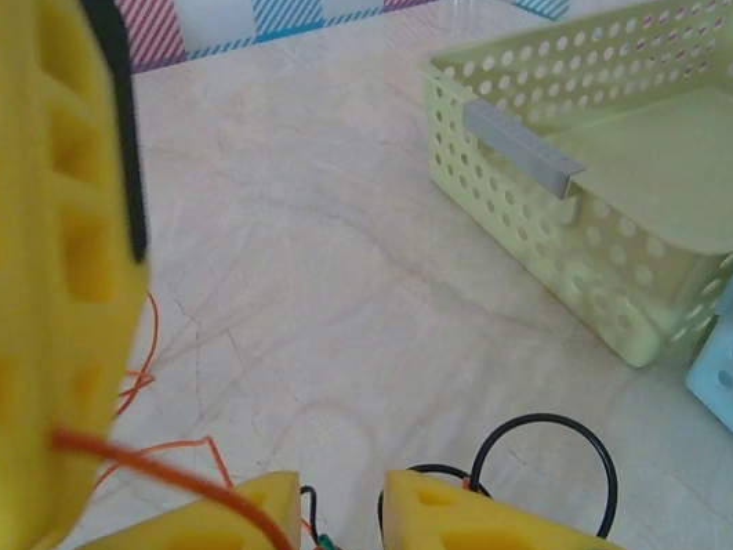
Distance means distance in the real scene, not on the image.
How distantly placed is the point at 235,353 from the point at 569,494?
16.6cm

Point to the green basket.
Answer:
(588, 169)

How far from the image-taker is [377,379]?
0.260 metres

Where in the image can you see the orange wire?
(162, 466)

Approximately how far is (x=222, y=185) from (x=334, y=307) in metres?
0.148

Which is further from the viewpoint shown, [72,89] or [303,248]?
[303,248]

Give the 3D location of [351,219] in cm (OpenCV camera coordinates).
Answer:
(-1.0, -3.6, 35.3)

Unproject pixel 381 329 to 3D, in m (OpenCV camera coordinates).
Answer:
(0.008, 0.029, 0.284)

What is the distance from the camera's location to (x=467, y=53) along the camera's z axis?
0.343m

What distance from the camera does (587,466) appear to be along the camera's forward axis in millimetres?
227

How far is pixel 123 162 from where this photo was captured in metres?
0.069

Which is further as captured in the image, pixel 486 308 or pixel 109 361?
pixel 486 308

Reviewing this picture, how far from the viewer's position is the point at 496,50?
0.352 meters

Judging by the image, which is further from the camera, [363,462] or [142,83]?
[142,83]

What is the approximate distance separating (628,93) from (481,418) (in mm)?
313

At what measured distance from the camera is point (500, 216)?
31.6 centimetres

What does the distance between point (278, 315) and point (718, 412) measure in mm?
208

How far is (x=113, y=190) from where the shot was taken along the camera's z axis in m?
0.065

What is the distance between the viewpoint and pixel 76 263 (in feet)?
0.197
